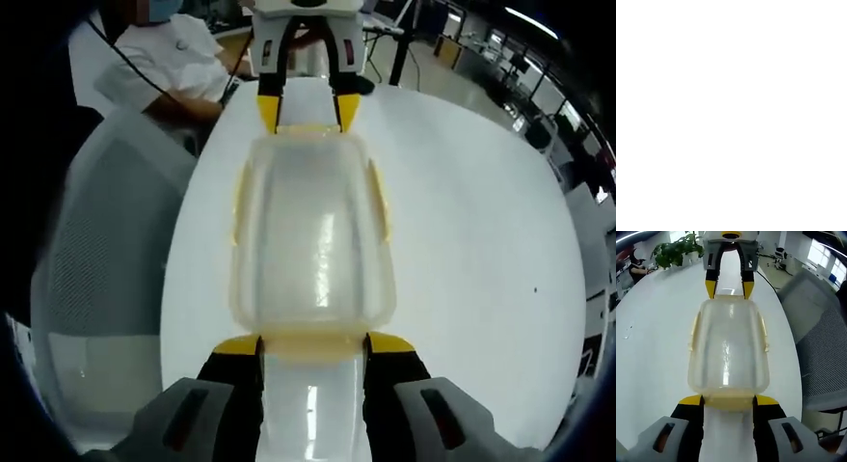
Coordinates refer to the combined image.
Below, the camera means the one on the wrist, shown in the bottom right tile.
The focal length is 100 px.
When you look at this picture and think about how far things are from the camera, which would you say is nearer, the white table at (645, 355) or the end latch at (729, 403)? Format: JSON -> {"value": "end latch"}
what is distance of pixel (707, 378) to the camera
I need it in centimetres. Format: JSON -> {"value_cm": 16.0}
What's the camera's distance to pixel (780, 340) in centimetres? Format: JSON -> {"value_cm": 24.6}
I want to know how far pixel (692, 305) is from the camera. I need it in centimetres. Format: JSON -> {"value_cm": 30.2}
